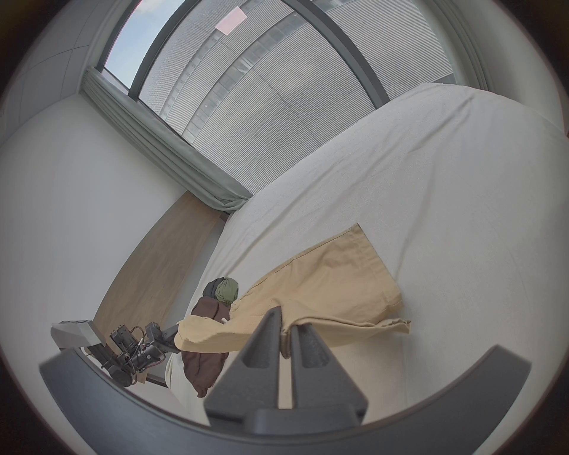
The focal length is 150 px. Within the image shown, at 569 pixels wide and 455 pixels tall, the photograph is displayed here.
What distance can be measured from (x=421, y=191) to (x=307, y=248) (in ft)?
1.094

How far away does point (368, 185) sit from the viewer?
0.416 m

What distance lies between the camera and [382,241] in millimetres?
289

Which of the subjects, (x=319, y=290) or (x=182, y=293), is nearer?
(x=319, y=290)

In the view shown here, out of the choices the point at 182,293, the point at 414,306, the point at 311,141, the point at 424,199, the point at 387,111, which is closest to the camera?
the point at 414,306

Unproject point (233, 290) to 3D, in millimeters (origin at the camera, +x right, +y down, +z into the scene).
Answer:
(-192, 240, 550)

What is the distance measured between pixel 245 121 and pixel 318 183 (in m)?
0.847

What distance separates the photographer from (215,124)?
1022mm

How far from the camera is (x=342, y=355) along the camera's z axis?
20.7 centimetres

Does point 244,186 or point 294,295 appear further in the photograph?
point 244,186

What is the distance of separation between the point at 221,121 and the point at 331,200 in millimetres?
1108

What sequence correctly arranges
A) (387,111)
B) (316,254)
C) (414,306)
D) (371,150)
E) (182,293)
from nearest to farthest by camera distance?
(414,306)
(316,254)
(371,150)
(387,111)
(182,293)

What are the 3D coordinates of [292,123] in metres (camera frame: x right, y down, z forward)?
(0.063, -0.781, 1.017)

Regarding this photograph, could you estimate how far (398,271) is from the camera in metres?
0.230

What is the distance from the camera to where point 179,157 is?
105.0 centimetres

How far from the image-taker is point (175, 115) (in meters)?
0.955

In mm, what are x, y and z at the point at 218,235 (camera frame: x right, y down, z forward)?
(-576, 62, 1292)

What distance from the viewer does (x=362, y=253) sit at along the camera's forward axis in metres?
0.306

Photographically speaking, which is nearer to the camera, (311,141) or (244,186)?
(311,141)

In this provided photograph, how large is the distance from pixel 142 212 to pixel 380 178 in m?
1.430

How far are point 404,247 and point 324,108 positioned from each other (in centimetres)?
113.1

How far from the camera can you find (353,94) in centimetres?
82.2

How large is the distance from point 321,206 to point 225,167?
108.7 cm
